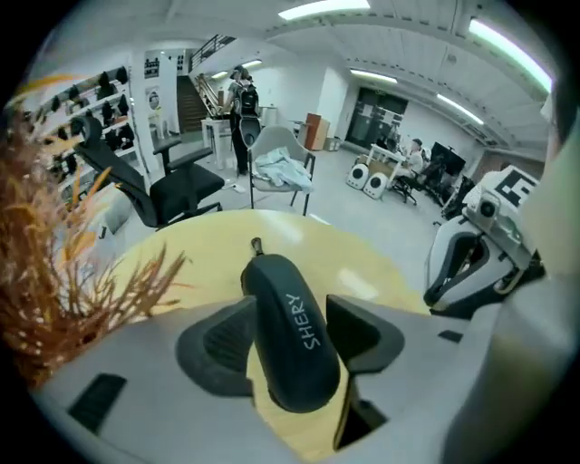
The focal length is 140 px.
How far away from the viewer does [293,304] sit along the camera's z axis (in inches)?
4.32

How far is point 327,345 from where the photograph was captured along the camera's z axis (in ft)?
0.32

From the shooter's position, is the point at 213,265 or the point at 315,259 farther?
the point at 315,259

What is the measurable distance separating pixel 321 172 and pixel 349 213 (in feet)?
3.85

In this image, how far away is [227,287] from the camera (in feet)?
0.53

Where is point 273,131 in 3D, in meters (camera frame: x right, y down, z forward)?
(-0.152, -0.810, 0.985)

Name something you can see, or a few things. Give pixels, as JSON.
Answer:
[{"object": "dried plant", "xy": [54, 273]}, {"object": "black glasses case", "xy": [274, 284]}]

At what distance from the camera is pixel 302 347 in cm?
8.6

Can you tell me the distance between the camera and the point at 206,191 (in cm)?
76.8

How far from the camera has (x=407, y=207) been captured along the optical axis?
6.903 feet

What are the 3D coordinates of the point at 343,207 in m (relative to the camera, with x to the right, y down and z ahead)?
(0.665, -0.279, 1.691)

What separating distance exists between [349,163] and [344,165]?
340mm

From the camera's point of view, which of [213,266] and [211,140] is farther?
[211,140]

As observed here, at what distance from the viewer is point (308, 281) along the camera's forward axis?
18.6 centimetres

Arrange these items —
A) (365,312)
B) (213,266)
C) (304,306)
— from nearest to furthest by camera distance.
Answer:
(365,312) < (304,306) < (213,266)

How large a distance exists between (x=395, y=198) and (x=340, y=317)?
304.4cm

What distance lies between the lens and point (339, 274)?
0.20 m

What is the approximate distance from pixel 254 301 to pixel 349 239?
22.0 centimetres
